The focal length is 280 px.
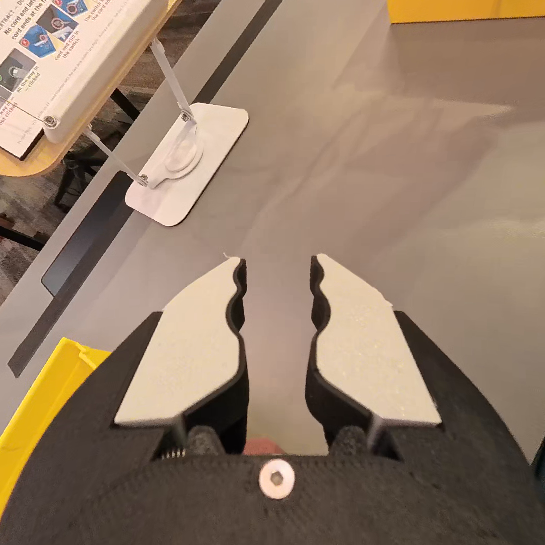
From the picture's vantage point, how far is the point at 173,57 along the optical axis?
222.5 centimetres

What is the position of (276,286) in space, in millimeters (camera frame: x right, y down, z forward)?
(5, 18, 330)

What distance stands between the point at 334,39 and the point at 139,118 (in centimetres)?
41.0

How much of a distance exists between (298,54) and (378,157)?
0.27 meters

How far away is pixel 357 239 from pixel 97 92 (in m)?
0.33

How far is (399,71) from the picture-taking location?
37.4 centimetres

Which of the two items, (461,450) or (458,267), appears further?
(458,267)

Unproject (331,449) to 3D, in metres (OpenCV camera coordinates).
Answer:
(0.012, 0.036, 0.055)

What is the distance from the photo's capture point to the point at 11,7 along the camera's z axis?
0.31 meters

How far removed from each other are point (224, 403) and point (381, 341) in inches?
1.81

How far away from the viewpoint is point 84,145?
229.1 cm

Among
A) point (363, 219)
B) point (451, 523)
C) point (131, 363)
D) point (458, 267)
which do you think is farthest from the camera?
point (363, 219)

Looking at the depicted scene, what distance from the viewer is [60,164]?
91.12 inches

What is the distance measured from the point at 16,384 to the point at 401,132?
668 mm

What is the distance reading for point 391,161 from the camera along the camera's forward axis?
329 mm

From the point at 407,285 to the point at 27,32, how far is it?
46.9 cm

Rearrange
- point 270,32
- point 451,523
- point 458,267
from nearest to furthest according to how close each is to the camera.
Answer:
point 451,523
point 458,267
point 270,32

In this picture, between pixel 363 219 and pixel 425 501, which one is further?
pixel 363 219

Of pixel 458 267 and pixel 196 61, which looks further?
pixel 196 61

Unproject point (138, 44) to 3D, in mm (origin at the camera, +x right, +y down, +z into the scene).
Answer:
(-154, -261, 341)

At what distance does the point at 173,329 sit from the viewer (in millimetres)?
85

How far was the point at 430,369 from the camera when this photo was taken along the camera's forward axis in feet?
0.23

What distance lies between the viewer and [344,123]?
1.246 feet
